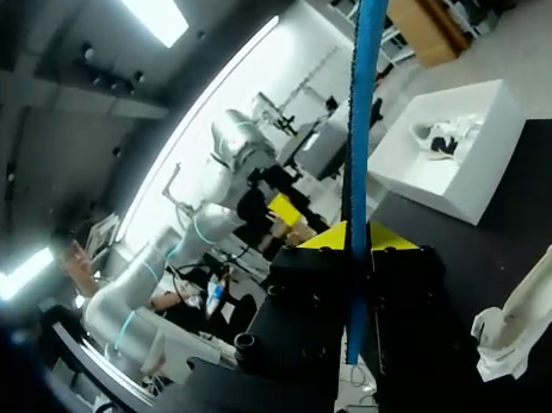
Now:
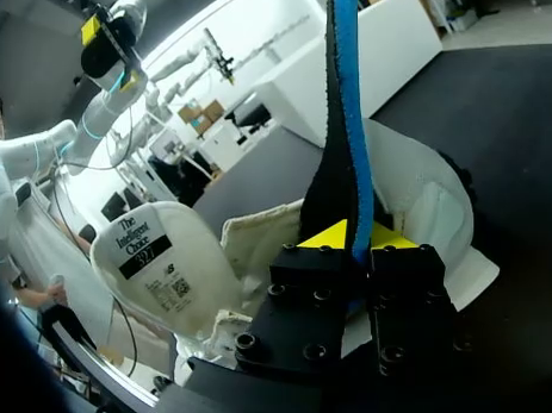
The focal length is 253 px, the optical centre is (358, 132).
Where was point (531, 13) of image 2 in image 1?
[546, 1]
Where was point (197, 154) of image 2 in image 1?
hidden
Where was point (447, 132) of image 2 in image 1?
out of view
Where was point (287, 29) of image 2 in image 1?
[319, 64]
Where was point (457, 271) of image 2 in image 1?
out of view
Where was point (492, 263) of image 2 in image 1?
out of view
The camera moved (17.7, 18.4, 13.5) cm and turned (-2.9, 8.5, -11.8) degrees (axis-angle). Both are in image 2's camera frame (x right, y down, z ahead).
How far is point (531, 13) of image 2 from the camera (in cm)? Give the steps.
In image 1: (546, 1)
Lens distortion: too large to triangulate
Depth ~ 218.6 cm
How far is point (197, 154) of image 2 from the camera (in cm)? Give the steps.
In image 1: hidden, so can't triangulate
Depth ~ 379.4 cm
